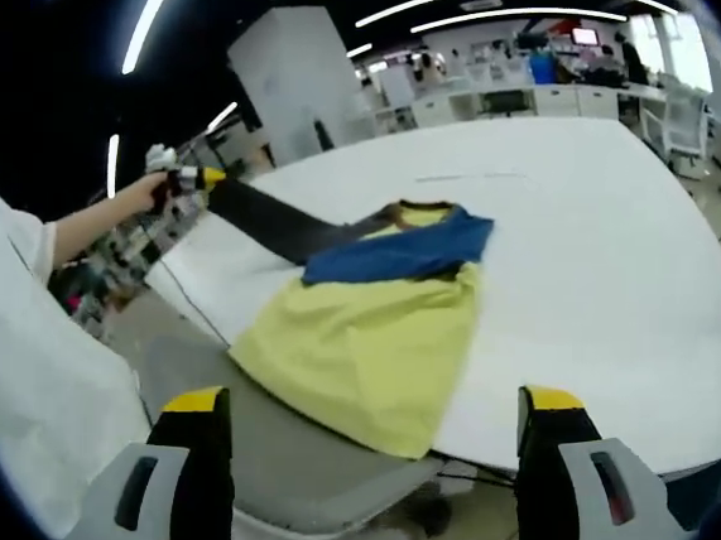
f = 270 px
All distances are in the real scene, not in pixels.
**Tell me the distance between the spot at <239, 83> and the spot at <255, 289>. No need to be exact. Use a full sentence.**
The spot at <255, 289> lies at a distance from the spot at <239, 83> of about 371 cm.

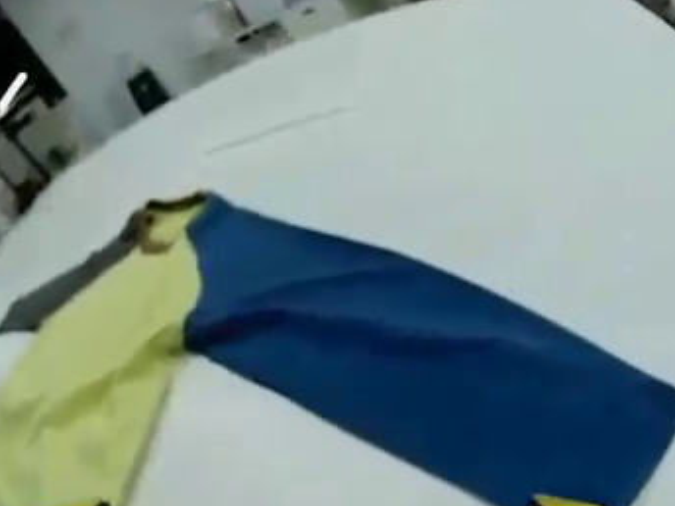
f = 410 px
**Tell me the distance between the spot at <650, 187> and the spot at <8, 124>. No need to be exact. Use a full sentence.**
The spot at <8, 124> lies at a distance from the spot at <650, 187> of about 625 cm.

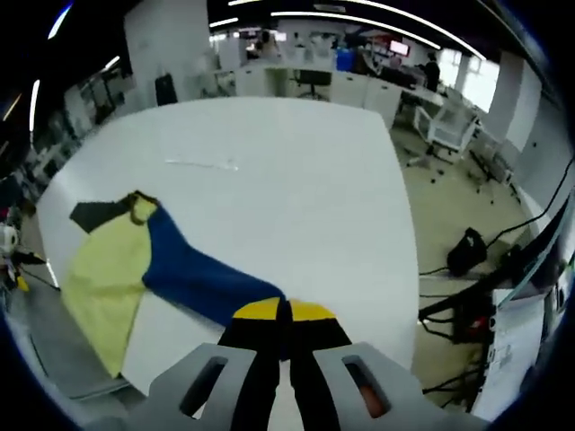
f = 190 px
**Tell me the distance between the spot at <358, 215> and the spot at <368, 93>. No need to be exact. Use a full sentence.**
The spot at <368, 93> lies at a distance from the spot at <358, 215> of about 199 cm.

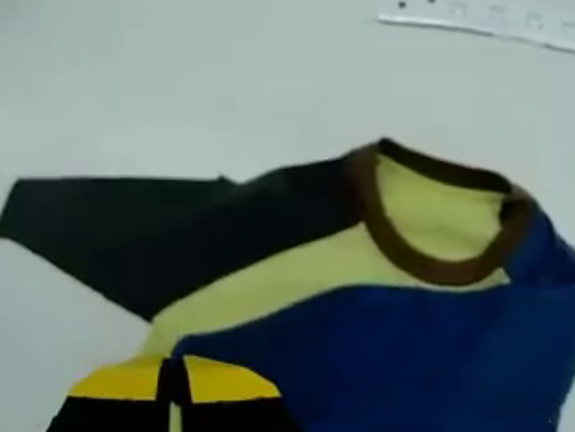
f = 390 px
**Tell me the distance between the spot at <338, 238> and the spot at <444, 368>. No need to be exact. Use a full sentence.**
The spot at <444, 368> lies at a distance from the spot at <338, 238> of about 12 cm.

